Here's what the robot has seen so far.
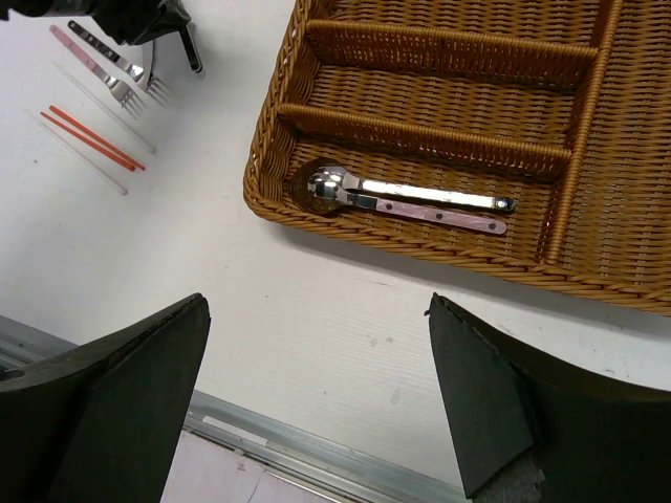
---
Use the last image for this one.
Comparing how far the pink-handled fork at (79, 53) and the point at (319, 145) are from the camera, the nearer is the point at (319, 145).
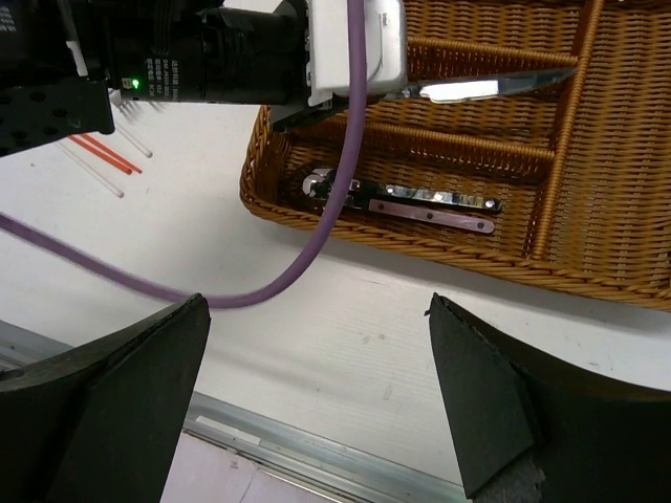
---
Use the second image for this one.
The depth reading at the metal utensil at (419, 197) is thirty-nine centimetres.
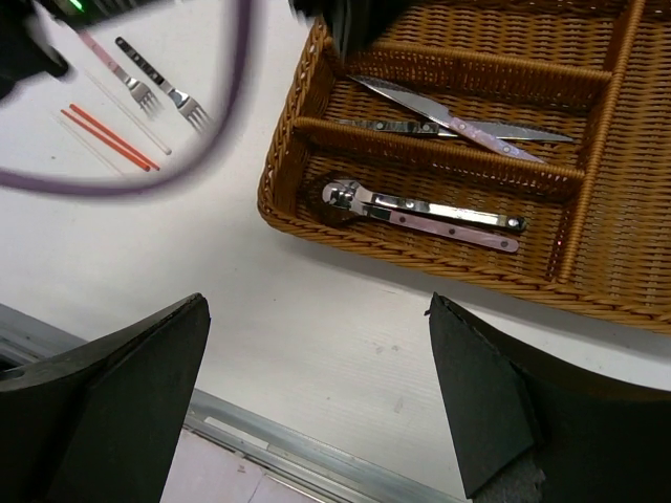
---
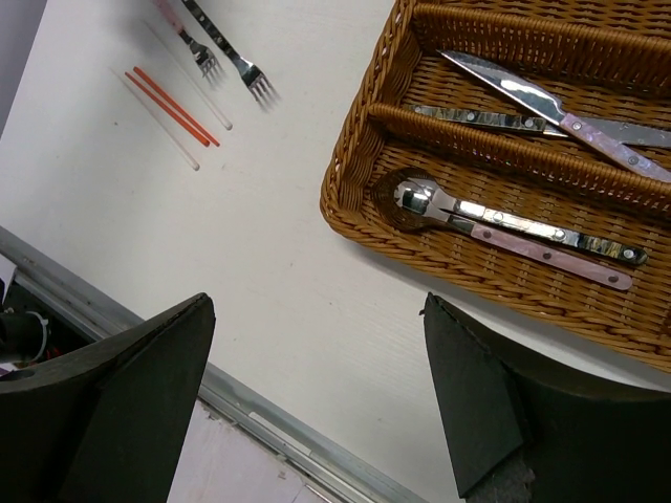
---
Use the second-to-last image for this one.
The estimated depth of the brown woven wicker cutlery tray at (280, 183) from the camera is forty centimetres.
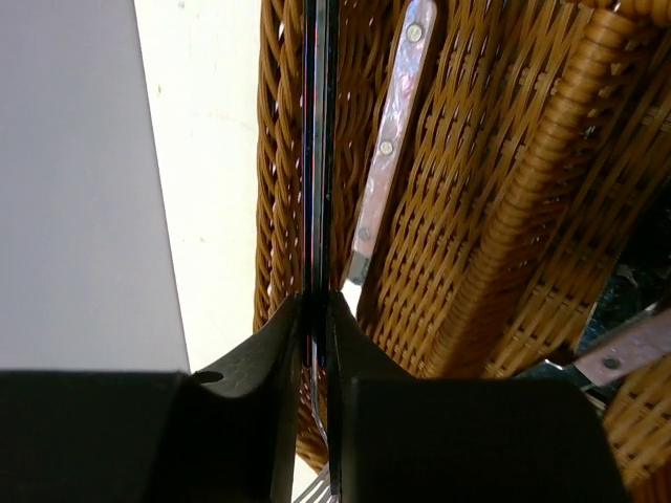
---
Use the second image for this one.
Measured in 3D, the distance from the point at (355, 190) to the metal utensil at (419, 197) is six centimetres.
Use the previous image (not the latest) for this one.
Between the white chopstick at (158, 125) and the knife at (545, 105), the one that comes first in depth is the knife.
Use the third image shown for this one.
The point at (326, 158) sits forty-three centimetres from the camera.
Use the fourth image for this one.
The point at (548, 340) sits thirty-two centimetres from the camera.
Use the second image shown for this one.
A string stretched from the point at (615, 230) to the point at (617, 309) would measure seven centimetres.
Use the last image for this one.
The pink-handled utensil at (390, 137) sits eighteen centimetres from the camera.
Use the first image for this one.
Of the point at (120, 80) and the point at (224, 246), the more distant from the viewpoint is the point at (120, 80).
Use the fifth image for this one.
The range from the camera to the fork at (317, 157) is eleven centimetres.
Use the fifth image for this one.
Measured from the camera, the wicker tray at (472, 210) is eighteen centimetres away.
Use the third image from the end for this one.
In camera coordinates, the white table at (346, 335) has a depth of forty centimetres.
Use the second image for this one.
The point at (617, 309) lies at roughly thirty-four centimetres from the camera.
